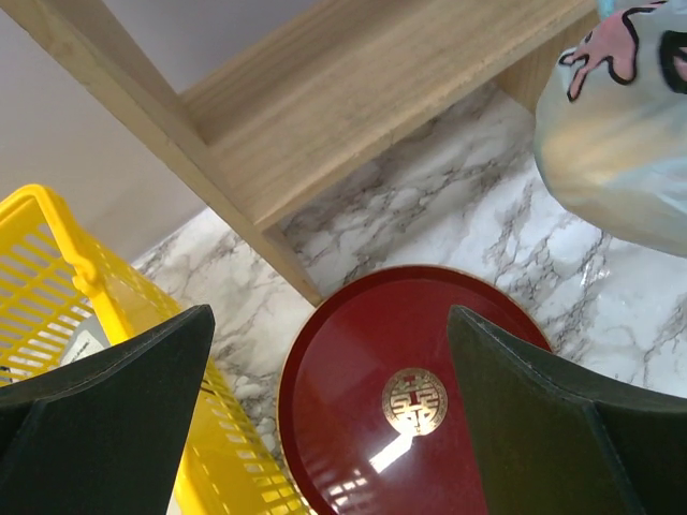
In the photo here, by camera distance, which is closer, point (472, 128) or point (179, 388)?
point (179, 388)

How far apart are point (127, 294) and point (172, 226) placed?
267 millimetres

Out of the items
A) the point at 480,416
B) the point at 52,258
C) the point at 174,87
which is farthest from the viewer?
the point at 174,87

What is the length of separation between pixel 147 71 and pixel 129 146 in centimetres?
21.4

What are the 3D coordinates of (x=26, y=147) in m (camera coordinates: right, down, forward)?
(-0.339, -0.122, 0.441)

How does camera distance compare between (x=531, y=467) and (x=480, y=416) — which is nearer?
(x=531, y=467)

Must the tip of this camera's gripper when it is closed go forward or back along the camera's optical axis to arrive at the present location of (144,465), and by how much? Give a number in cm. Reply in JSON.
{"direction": "back", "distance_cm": 4.8}

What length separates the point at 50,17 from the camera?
174 mm

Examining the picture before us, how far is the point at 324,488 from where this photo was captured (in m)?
0.443

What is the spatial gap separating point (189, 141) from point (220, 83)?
14.6cm

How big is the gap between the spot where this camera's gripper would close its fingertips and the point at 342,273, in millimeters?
395

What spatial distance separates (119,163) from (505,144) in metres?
0.496

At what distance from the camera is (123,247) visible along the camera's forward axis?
61.3cm

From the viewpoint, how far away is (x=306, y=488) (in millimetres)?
436

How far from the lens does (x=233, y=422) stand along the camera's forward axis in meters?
0.429

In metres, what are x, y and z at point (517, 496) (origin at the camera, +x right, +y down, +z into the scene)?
(0.038, 0.052, 0.092)

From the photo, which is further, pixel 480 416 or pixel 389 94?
pixel 389 94

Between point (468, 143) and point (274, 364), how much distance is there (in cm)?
39.0

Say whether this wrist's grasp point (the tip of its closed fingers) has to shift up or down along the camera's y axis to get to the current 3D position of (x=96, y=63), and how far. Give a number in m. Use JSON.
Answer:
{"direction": "up", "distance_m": 0.112}

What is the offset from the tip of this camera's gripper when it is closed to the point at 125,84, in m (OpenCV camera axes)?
(-0.110, -0.112, 0.069)

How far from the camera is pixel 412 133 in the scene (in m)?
0.604

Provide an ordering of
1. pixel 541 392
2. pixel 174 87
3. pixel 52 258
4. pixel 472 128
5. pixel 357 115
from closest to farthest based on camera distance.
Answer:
pixel 541 392 → pixel 357 115 → pixel 52 258 → pixel 174 87 → pixel 472 128

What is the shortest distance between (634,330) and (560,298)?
0.076 metres

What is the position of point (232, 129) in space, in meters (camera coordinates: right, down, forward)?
(-0.106, -0.124, 0.391)

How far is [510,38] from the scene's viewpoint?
0.350 m

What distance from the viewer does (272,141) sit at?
14.64 inches

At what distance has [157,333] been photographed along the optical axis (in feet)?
0.376
